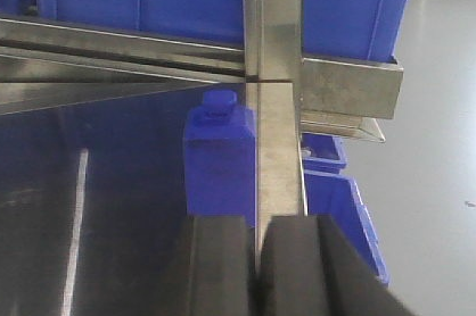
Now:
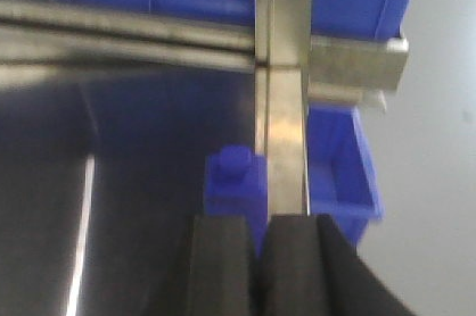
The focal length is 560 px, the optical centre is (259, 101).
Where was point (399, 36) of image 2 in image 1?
[392, 61]
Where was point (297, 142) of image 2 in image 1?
[290, 136]
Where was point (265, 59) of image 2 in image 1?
[256, 75]
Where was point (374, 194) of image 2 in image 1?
[376, 255]
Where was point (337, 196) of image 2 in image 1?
hidden
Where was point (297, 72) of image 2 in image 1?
[289, 84]
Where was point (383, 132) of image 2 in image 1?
[383, 213]
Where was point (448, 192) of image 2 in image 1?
[456, 273]
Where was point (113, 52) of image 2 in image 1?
[97, 68]
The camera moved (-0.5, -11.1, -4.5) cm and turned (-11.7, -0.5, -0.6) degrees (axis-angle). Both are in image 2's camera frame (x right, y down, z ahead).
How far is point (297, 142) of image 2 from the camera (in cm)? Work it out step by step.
In image 1: (290, 136)
Lens distortion: small
With the camera's turn undone = (290, 136) rotated by (11.7, 0.5, 0.6) degrees = (295, 21)
Parallax in y = 21 - 142 = -121 px
Pixels from centre = 21 - 101 = -80 px
Depth = (focal length * move down - pixels from centre * move ahead) / parallax = (560 * (-11.1) - (-80) * (-4.5)) / (-121) = (-6216 - 360) / (-121) = -6576 / (-121) = 54.3 cm
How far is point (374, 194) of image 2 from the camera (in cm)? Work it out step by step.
In image 1: (376, 255)
Lens distortion: small
With the camera's turn undone = (376, 255) rotated by (11.7, 0.5, 0.6) degrees = (376, 138)
Parallax in y = 138 - 194 = -56 px
Pixels from centre = 138 - 101 = 37 px
Depth = (focal length * move down - pixels from centre * move ahead) / parallax = (560 * (-11.1) - 37 * (-4.5)) / (-56) = (-6216 - (-166.5)) / (-56) = -6049.5 / (-56) = 108.0 cm
